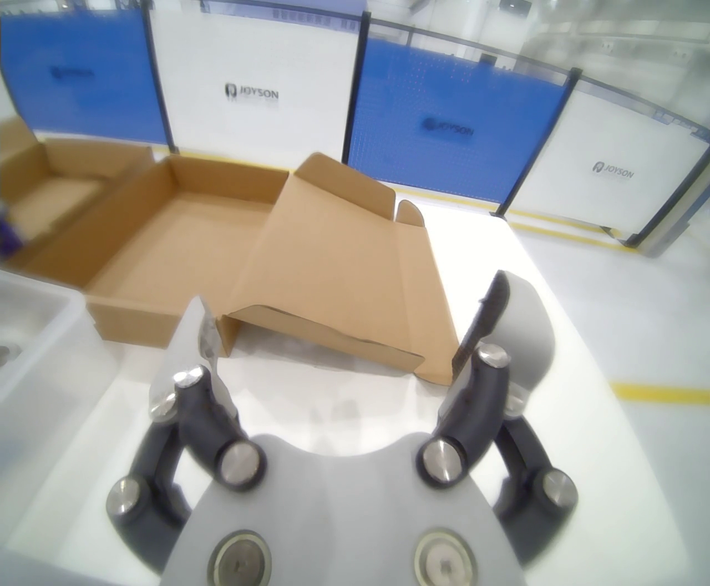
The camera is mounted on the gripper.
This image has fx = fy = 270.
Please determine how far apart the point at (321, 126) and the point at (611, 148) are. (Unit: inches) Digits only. 97.5
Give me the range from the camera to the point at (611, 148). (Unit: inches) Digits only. 81.6
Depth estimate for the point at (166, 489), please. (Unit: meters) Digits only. 0.068
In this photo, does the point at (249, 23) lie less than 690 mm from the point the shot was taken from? no
